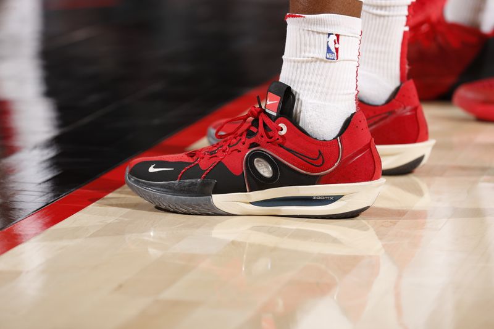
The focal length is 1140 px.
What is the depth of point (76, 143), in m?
1.83
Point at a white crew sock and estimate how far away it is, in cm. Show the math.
Location: (322, 70)
Opposite edges: (322, 15), (323, 139)
Apparent size = √((323 − 322)² + (139 − 15)²) = 124 px
Physical size ≈ 15.6 cm
Distance = focal length × physical size ÷ apparent size = 1140 × 15.6 ÷ 124 = 143.4 cm
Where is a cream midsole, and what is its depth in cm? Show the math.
Location: (339, 207)
Opposite edges: (214, 204), (378, 194)
Apparent size = √((378 − 214)² + (204 − 194)²) = 164 px
Physical size ≈ 20.6 cm
Distance = focal length × physical size ÷ apparent size = 1140 × 20.6 ÷ 164 = 143.2 cm
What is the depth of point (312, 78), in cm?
142.1
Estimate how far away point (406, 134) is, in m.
1.62
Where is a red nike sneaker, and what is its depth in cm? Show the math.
Location: (268, 169)
Opposite edges: (125, 178), (379, 162)
Apparent size = √((379 − 125)² + (178 − 162)²) = 255 px
Physical size ≈ 31.9 cm
Distance = focal length × physical size ÷ apparent size = 1140 × 31.9 ÷ 255 = 142.6 cm
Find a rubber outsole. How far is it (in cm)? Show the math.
Location: (212, 210)
Opposite edges: (127, 184), (368, 206)
Apparent size = √((368 − 127)² + (206 − 184)²) = 242 px
Physical size ≈ 30.6 cm
Distance = focal length × physical size ÷ apparent size = 1140 × 30.6 ÷ 242 = 144.1 cm
